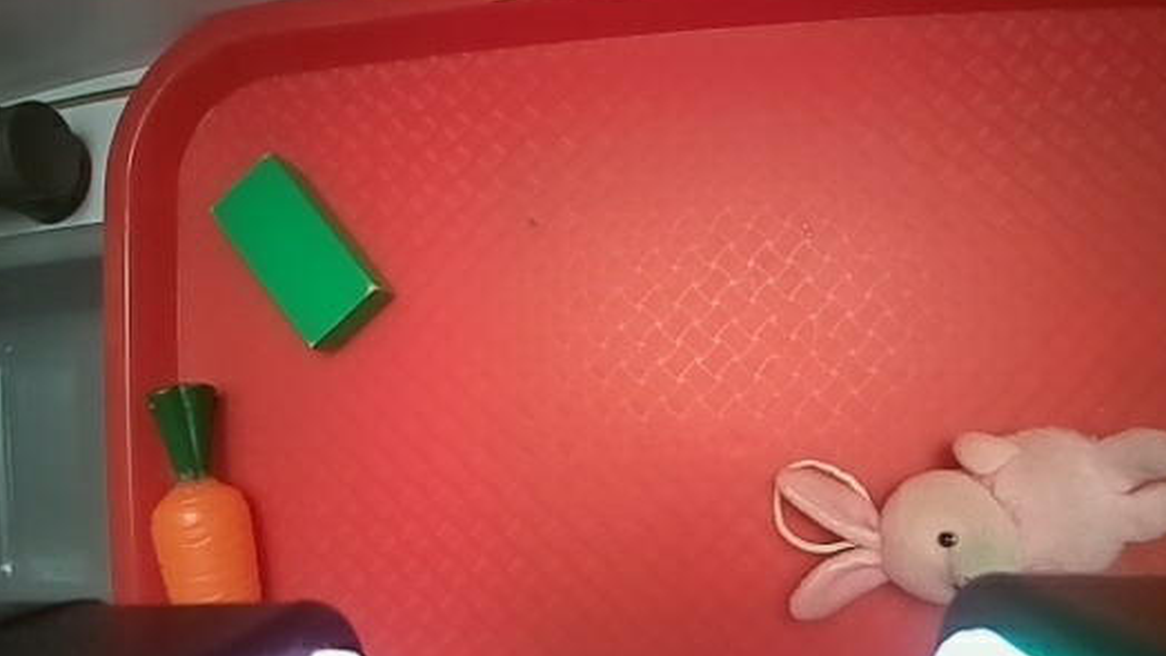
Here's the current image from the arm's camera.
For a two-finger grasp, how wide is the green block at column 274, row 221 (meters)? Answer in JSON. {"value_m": 0.037}
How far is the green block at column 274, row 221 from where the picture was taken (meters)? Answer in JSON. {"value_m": 0.264}
